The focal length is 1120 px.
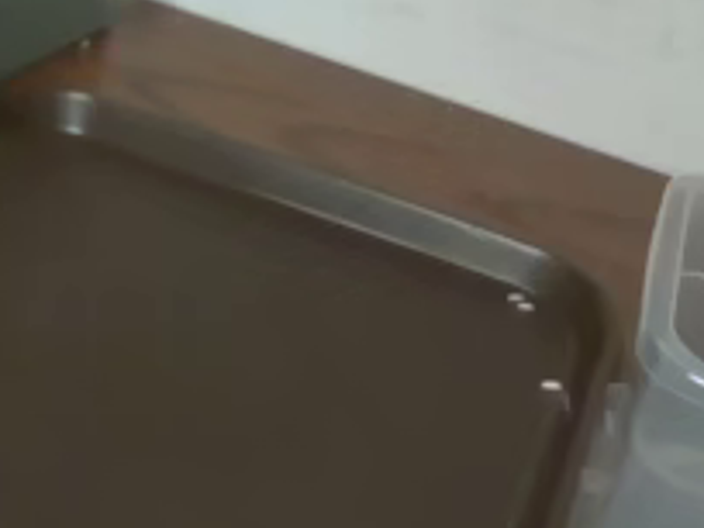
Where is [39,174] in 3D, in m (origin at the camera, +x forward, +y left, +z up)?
(0.480, 0.130, 0.038)

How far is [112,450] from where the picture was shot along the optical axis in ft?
1.15

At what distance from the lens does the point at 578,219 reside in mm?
535

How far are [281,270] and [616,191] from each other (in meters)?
0.20

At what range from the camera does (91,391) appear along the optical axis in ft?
1.22

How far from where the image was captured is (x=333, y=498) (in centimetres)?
34.8

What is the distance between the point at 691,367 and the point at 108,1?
0.46 m

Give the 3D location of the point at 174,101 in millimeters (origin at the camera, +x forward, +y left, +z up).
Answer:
(564, 87, 80)

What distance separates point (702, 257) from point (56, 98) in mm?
308

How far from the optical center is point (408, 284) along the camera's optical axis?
461 millimetres

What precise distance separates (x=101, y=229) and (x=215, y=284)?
5.5 centimetres

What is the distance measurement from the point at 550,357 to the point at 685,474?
0.538 feet

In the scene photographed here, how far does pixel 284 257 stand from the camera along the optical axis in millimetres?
462

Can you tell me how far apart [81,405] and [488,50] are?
0.33m

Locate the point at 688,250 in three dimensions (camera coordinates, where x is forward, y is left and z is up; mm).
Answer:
(360, -111, 4)

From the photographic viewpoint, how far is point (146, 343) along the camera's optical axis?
398mm

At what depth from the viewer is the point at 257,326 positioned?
1.370 feet

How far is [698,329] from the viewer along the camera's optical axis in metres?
0.37
